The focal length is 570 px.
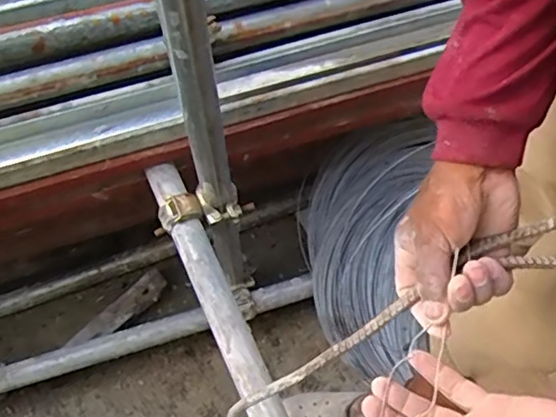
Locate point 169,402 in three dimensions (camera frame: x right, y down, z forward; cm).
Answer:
(-22.5, 39.6, 119.4)

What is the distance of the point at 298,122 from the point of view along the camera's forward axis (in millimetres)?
940

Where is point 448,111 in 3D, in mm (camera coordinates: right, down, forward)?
(131, -76, 444)

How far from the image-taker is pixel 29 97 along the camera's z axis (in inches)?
31.55

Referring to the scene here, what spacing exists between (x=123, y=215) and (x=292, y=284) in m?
0.40

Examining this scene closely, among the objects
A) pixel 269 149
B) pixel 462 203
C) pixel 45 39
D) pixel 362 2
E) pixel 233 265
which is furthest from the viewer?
pixel 233 265

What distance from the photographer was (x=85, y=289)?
127.4cm

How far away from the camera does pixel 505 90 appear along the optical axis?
0.43 metres

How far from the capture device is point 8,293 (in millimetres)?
1250

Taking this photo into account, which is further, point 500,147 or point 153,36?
point 153,36

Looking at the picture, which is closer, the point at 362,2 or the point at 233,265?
the point at 362,2

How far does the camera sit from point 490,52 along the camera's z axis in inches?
17.00

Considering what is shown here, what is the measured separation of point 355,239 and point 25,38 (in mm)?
724

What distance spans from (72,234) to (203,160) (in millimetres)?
625

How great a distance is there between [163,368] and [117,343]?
13.9cm

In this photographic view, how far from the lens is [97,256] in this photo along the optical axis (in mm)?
1289

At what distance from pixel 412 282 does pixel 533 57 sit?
20.1 centimetres

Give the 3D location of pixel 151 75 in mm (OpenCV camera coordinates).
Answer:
(-191, -201, 834)

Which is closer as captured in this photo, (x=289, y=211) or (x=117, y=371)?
(x=117, y=371)

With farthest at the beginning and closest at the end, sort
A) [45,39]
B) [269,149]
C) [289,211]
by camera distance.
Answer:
1. [289,211]
2. [269,149]
3. [45,39]

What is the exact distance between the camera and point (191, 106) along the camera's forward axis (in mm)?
648

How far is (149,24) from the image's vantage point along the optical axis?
2.658 feet

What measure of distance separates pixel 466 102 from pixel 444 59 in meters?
0.07
